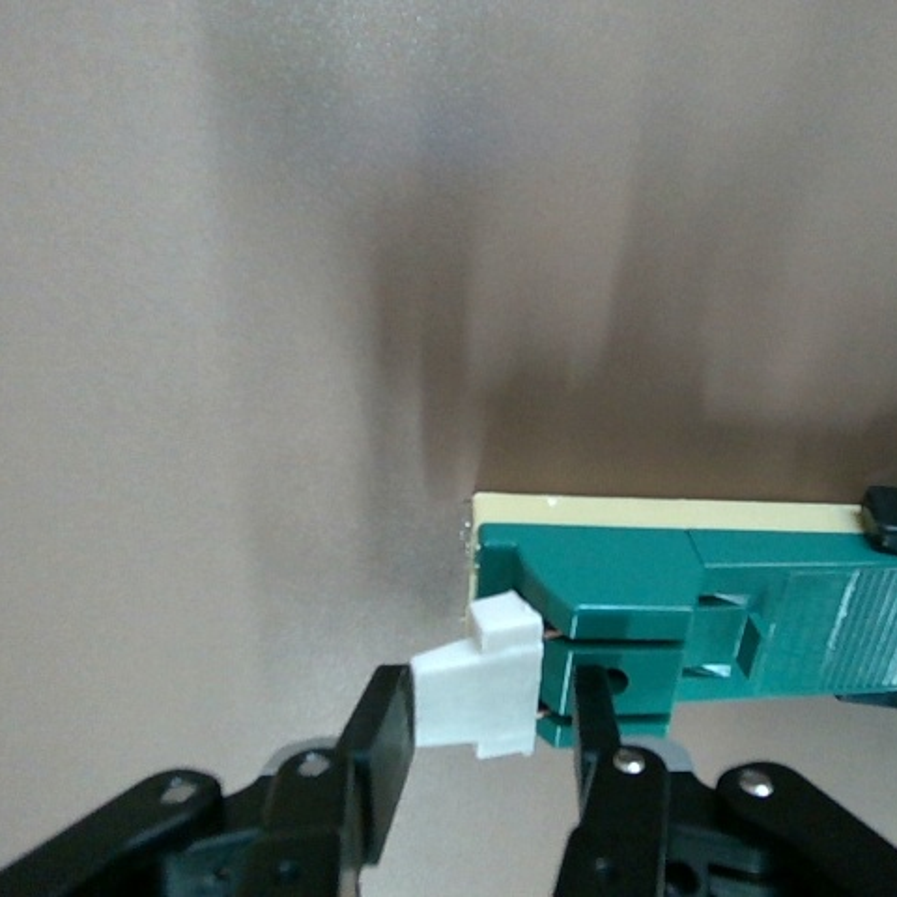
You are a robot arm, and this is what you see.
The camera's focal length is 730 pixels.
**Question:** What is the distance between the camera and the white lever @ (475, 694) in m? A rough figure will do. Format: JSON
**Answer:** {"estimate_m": 0.15}

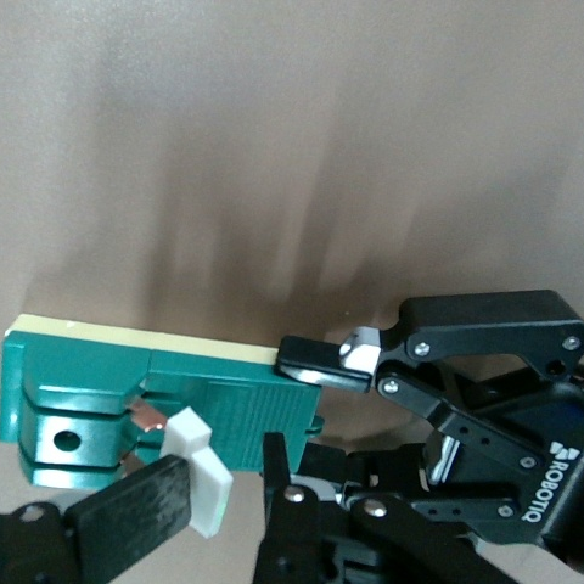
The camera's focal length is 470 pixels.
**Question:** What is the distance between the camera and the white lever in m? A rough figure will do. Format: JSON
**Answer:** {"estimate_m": 0.14}

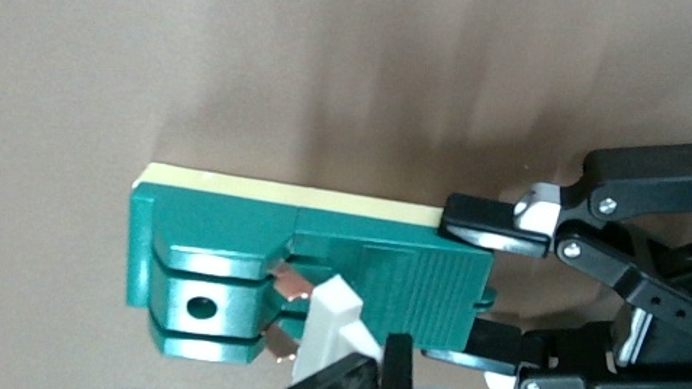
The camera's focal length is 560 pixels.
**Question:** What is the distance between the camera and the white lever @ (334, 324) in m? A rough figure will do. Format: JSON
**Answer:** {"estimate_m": 0.15}

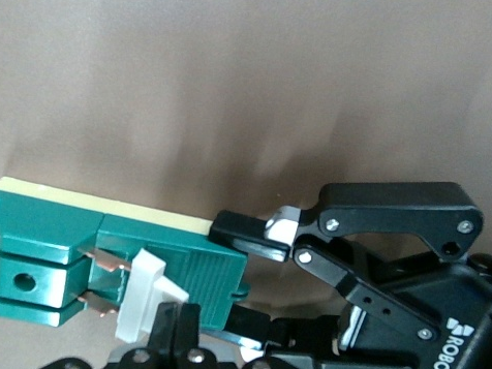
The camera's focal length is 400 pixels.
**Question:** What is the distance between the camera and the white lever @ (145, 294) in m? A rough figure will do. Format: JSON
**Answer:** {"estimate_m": 0.16}

